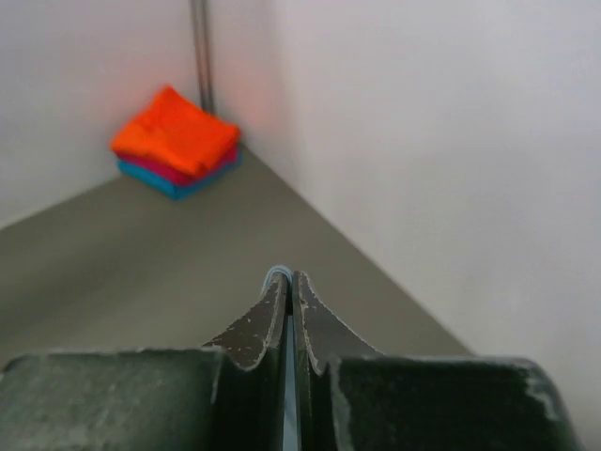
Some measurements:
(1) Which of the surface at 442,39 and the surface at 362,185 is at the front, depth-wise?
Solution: the surface at 442,39
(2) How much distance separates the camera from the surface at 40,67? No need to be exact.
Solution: 0.62 m
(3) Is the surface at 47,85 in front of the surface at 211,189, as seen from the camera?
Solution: yep
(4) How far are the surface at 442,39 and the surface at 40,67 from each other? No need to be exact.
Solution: 0.64 m
